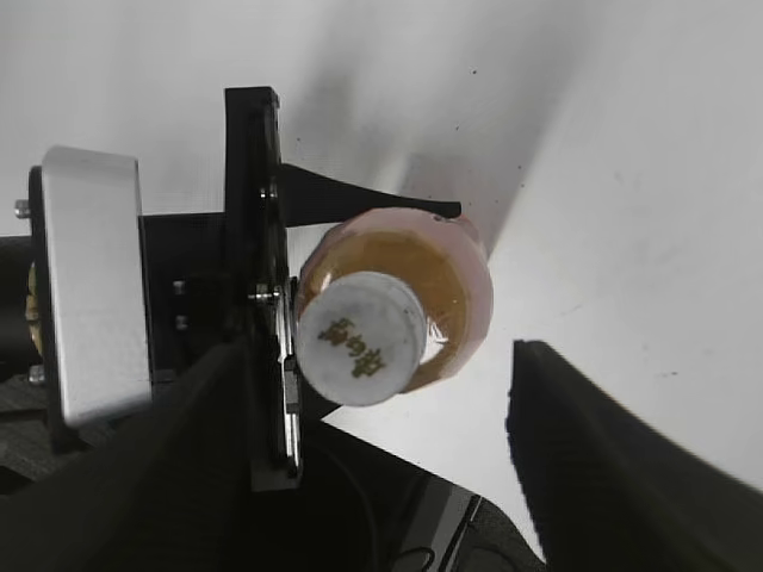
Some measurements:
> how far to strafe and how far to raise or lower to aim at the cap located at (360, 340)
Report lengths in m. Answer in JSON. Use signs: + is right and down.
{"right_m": -0.004, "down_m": -0.009}
